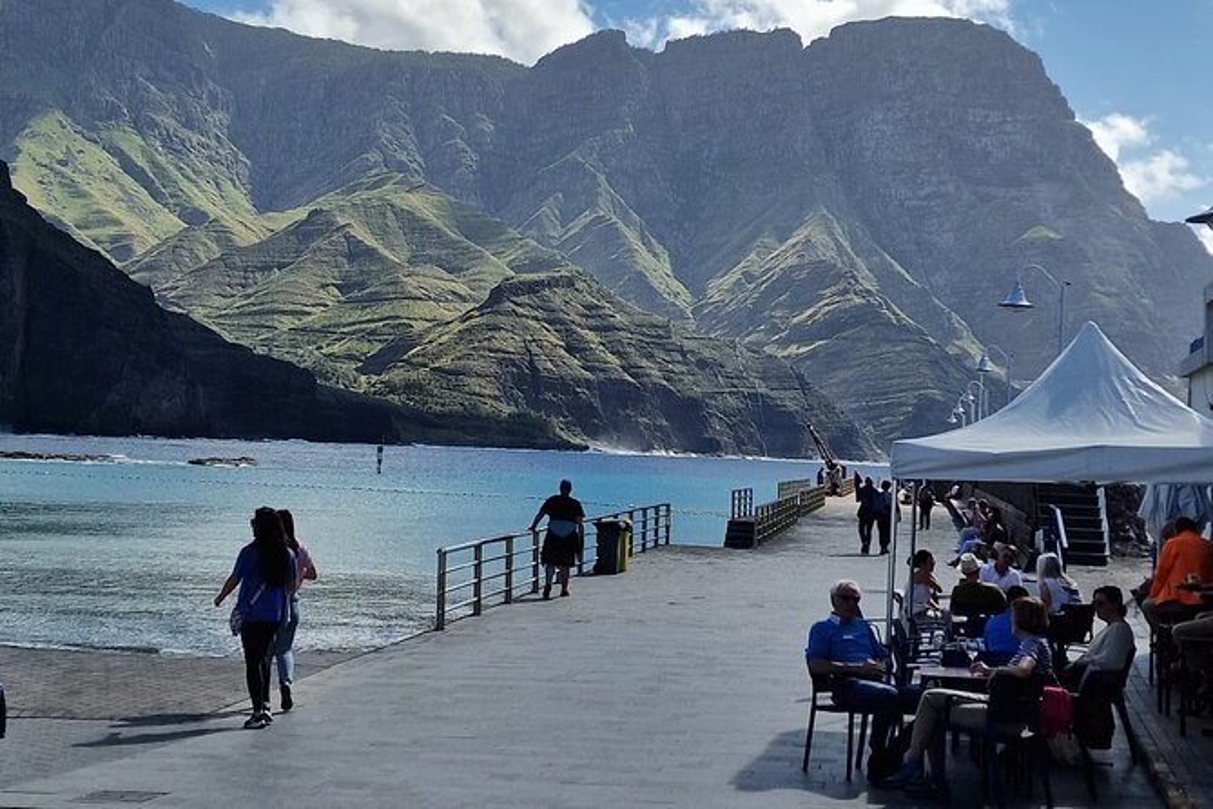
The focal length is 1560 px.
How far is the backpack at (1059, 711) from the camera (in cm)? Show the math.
Edge pixels: (1051, 685), (1051, 737)
Actual size: about 35.8 cm
Size in the image = 737 - 685 = 52 px
Distance from the camera = focal length * actual size / size in the image = 1560 * 35.8 / 52 = 1074.0 cm
